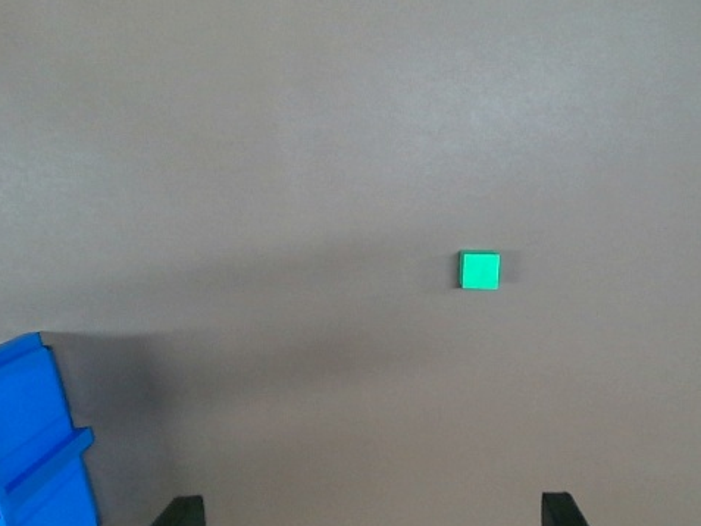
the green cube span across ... 0.039 m
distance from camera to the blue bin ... 0.509 m
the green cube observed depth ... 0.562 m
